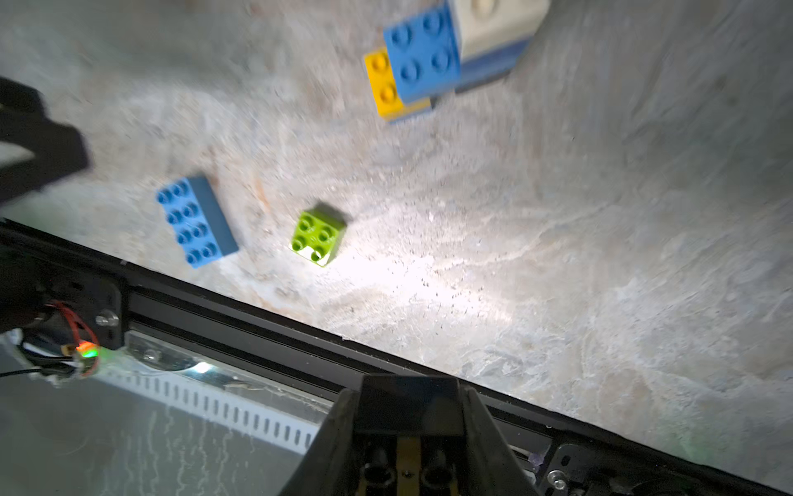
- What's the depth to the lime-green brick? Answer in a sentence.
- In this image, the depth of the lime-green brick is roughly 20.6 centimeters.
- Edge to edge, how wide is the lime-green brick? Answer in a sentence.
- To grasp the lime-green brick, the gripper must open about 3.3 centimeters.
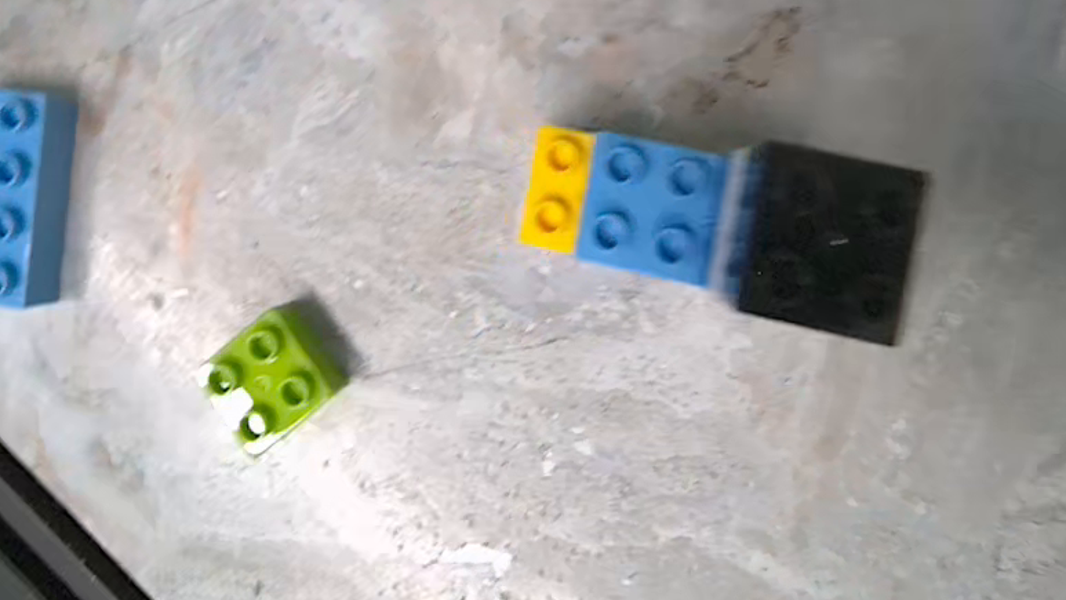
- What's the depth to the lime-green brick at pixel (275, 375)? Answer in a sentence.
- In this image, the depth of the lime-green brick at pixel (275, 375) is roughly 28.9 centimeters.
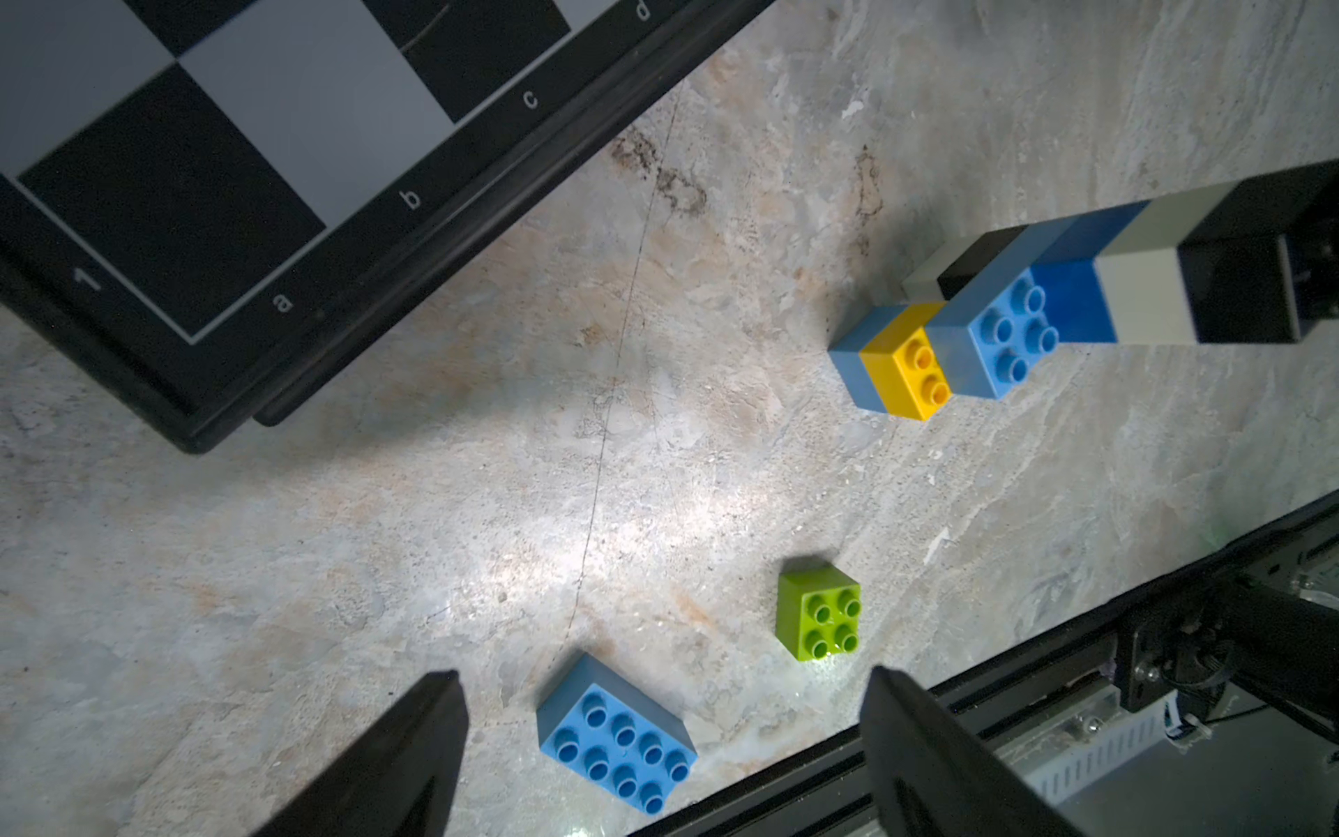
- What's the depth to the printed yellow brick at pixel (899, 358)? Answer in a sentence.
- In this image, the depth of the printed yellow brick at pixel (899, 358) is roughly 17.9 centimeters.
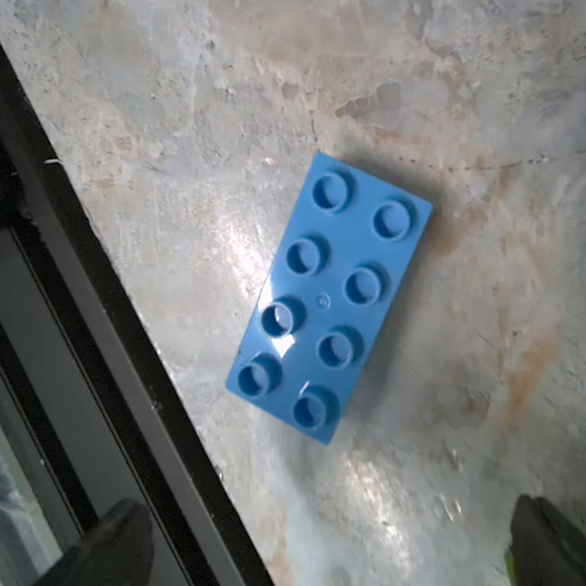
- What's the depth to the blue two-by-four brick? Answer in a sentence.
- In this image, the depth of the blue two-by-four brick is roughly 11.2 centimeters.
